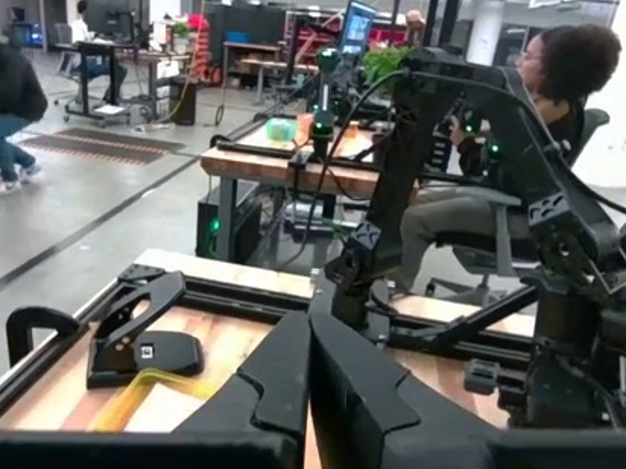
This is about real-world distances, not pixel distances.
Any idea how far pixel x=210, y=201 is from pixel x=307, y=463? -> 1.85 m
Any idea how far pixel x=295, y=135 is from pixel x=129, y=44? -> 3.89 m
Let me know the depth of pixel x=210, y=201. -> 2.26 m
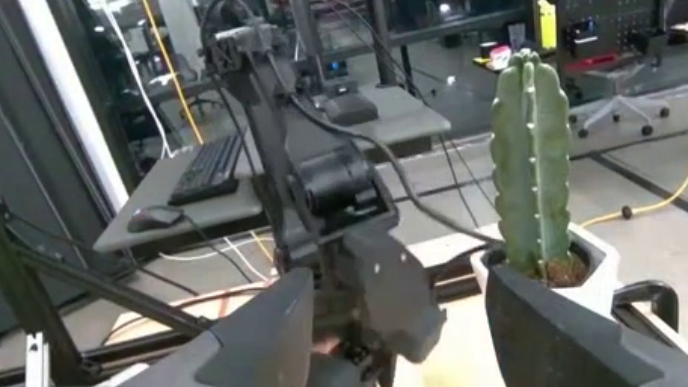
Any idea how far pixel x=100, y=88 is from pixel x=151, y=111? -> 0.36 m
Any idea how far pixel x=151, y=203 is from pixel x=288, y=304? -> 1.13 m
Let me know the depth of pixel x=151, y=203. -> 1.13 m
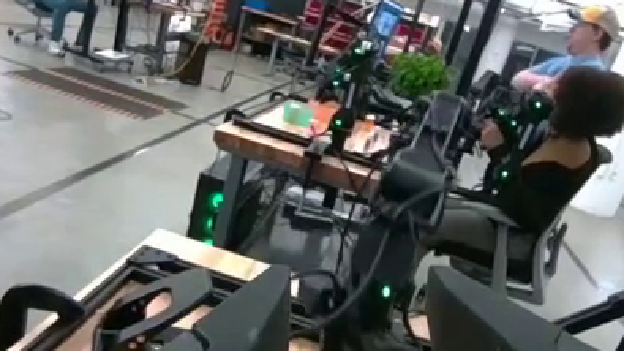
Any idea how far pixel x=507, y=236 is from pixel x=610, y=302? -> 1.45 m
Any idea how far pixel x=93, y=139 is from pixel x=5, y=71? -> 1.78 m
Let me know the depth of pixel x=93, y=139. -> 3.89 m
